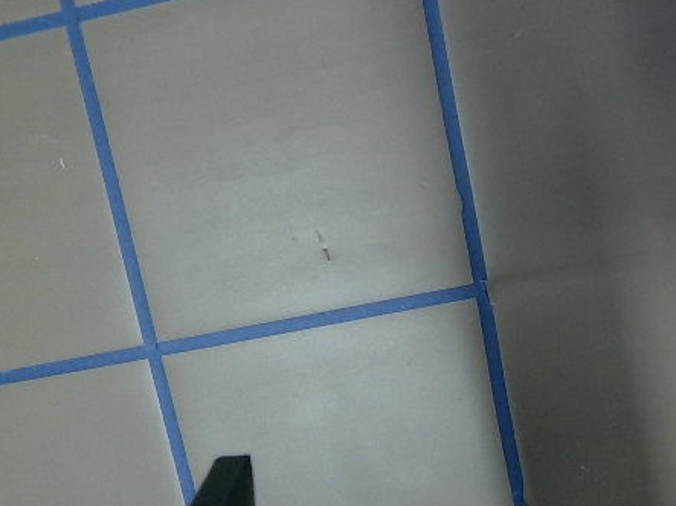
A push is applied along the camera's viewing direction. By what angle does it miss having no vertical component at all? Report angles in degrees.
78
